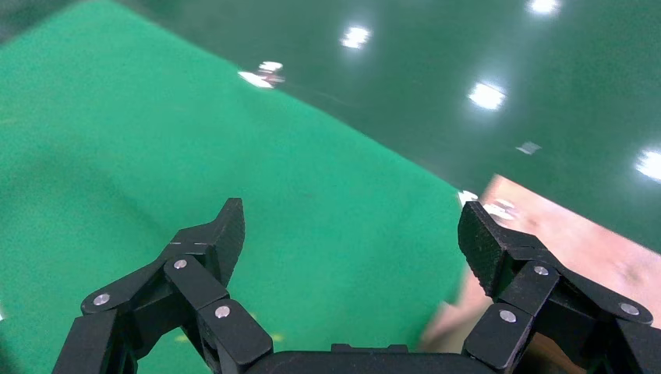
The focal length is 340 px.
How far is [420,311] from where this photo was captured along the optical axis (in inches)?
17.34

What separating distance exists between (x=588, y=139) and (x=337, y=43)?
0.472 metres

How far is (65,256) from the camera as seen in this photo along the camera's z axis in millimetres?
551

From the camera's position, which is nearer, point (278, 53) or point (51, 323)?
point (51, 323)

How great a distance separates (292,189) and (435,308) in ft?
0.880

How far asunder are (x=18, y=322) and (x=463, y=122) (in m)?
0.742

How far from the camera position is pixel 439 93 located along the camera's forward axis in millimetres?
592

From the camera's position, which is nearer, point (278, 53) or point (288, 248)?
point (288, 248)

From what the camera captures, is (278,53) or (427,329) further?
(278,53)

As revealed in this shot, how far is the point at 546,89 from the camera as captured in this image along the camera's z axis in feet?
1.831

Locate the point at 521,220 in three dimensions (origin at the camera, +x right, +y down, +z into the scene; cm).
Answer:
(26.3, 4.1, 47.0)

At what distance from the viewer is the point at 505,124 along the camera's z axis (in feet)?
1.793

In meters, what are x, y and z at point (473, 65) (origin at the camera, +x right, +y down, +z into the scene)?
(0.251, -0.223, 0.603)

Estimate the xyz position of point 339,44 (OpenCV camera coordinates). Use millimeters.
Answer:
(13, -293, 681)

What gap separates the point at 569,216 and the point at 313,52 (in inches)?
20.81

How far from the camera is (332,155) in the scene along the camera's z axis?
0.554 meters

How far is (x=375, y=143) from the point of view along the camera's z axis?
55.7 cm

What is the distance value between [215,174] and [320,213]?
0.662 feet

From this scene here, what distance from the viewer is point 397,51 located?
64.7cm

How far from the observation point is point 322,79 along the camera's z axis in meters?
0.651

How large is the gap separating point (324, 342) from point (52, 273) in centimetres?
44.7
